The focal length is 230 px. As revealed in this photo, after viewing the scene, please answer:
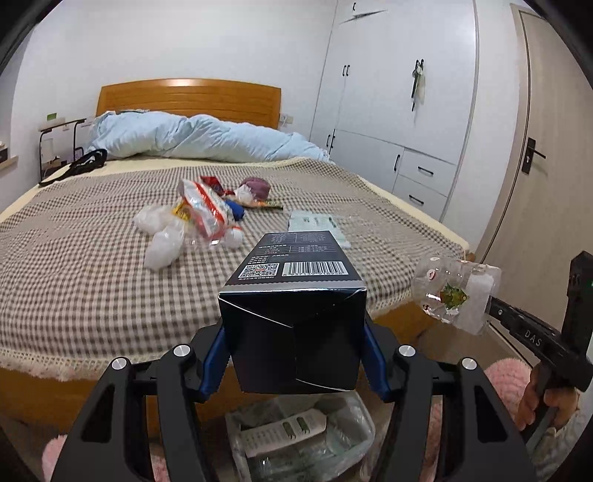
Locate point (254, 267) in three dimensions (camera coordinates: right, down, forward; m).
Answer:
(-0.020, 0.009, 0.113)

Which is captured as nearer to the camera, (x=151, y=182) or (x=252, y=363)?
(x=252, y=363)

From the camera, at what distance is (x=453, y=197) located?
3.475ft

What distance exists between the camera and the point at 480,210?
0.914 m

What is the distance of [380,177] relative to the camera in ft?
5.055

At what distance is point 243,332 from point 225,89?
2.192 meters

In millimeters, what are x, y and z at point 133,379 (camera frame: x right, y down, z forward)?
(-56, 46, 56)

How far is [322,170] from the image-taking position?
1.016 metres

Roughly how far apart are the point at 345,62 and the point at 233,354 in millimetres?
2416

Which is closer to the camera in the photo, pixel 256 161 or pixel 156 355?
pixel 156 355

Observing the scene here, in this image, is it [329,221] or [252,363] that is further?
[329,221]

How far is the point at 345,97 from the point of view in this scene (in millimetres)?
1710

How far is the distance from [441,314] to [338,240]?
0.307m

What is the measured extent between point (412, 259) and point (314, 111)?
2.268m

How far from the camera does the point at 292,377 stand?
0.094 metres

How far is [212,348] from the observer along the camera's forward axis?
0.254 ft

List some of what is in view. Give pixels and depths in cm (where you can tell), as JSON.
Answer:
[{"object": "bed", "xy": [74, 289]}, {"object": "bin", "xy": [300, 438], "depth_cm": 38.9}, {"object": "dark box", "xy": [293, 297], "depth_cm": 8.6}]

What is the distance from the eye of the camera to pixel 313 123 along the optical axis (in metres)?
2.208
